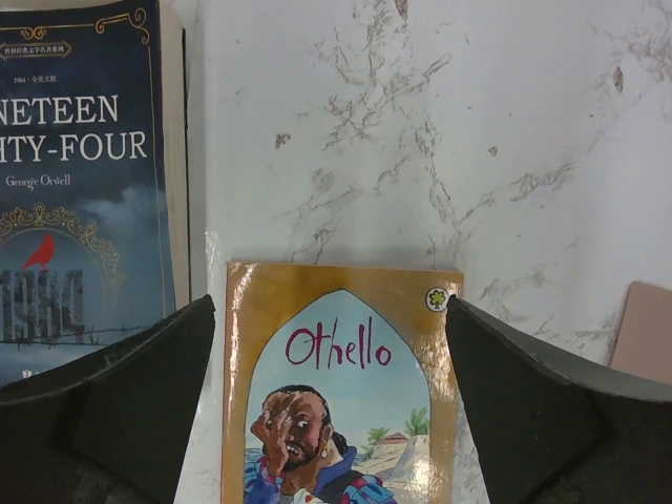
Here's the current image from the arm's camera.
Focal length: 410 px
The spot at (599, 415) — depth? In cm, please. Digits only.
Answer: 6.4
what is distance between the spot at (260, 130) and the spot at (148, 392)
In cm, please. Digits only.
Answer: 16.7
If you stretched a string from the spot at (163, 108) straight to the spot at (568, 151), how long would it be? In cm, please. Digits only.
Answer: 22.1
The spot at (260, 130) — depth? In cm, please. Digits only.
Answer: 22.9
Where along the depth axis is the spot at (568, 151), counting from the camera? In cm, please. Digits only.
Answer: 23.0
